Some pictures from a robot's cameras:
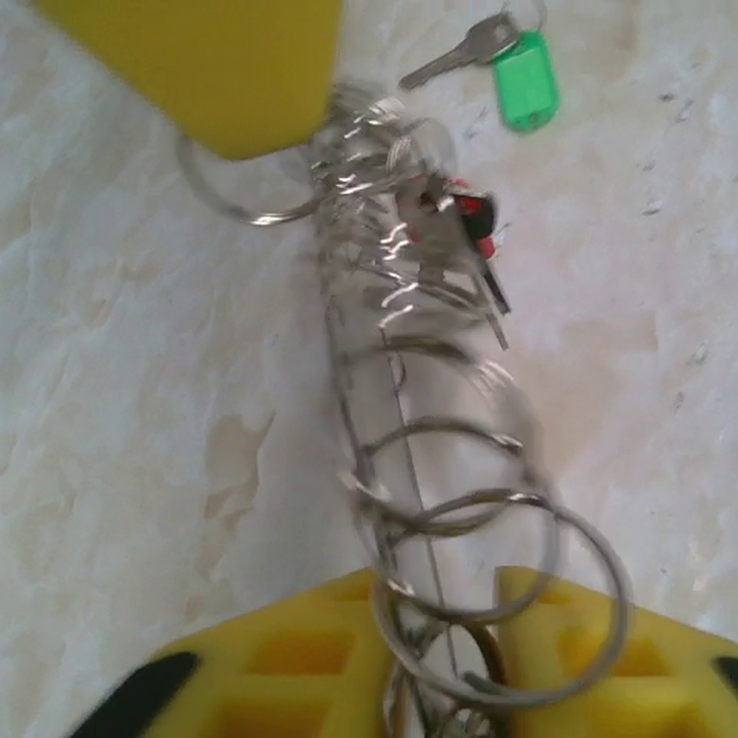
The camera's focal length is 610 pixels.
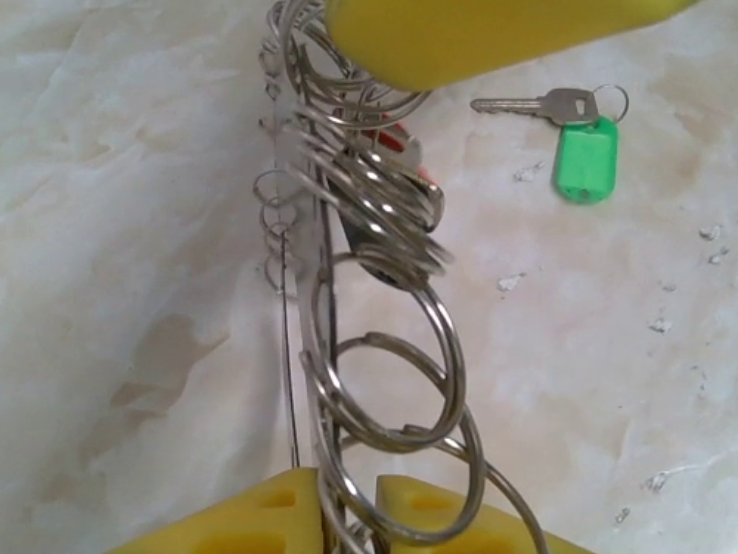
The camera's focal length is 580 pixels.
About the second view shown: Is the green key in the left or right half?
right

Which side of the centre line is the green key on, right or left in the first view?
right

